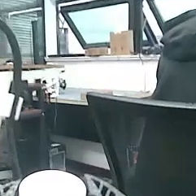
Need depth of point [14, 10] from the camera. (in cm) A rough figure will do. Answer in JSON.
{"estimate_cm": 364}
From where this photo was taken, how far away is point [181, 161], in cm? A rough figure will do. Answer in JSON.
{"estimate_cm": 68}
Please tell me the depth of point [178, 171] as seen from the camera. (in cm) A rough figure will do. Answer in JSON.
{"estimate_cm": 68}
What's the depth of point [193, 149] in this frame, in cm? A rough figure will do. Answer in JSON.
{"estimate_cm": 66}
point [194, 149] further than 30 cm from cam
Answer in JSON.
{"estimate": true}
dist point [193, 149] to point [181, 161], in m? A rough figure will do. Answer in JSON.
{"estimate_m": 0.03}
